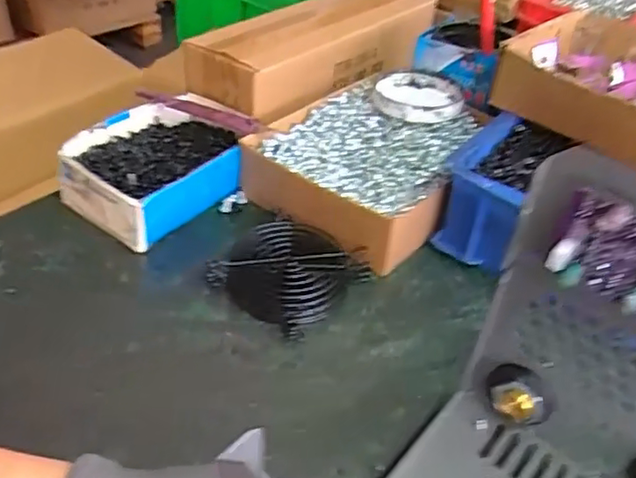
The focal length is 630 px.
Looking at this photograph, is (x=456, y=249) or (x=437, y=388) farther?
(x=456, y=249)

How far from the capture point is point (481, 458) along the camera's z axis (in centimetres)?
36.2

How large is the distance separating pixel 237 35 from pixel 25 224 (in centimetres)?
27.5

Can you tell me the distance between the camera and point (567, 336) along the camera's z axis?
33.4 centimetres

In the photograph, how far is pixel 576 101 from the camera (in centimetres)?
49.7

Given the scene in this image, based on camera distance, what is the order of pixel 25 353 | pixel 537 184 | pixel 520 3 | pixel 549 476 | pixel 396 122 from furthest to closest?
1. pixel 520 3
2. pixel 396 122
3. pixel 25 353
4. pixel 549 476
5. pixel 537 184

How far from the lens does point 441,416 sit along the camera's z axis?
0.37 meters

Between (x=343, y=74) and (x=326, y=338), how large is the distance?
33.8cm

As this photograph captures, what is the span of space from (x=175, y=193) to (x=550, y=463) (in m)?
0.33

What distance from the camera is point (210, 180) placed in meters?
0.52

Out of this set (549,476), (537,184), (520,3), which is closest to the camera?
(537,184)

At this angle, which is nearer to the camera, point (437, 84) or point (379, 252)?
point (379, 252)

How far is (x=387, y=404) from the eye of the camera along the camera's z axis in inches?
15.80

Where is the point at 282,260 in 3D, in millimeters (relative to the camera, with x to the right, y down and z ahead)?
(-27, 17, 484)

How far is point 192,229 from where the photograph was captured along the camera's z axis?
526mm

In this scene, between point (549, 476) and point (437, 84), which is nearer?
point (549, 476)

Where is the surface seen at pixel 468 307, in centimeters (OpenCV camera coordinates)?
(11.4, 5.2, 47.4)

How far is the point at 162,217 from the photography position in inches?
19.54

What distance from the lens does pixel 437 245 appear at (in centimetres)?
52.2

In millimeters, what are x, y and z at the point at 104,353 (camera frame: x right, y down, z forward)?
(-142, 76, 419)

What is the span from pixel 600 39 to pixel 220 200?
418mm

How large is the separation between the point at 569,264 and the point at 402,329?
0.610ft

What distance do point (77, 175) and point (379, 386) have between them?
0.28 m
